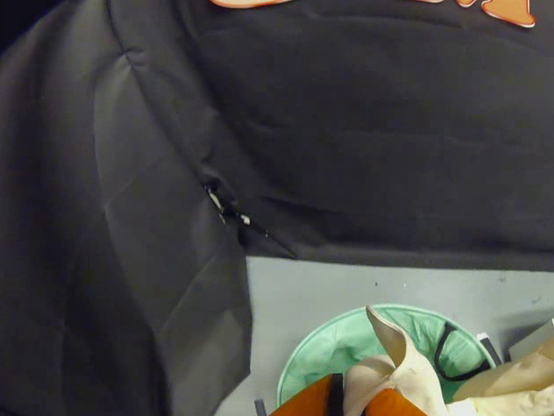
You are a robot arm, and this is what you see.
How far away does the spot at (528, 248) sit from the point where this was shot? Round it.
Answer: 29 in
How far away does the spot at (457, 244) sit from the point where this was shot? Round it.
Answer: 33 in
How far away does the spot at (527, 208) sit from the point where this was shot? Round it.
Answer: 25 in
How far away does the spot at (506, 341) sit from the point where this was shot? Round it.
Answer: 24 in
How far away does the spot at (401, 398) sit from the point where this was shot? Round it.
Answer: 4 in
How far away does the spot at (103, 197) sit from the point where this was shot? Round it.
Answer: 23 in
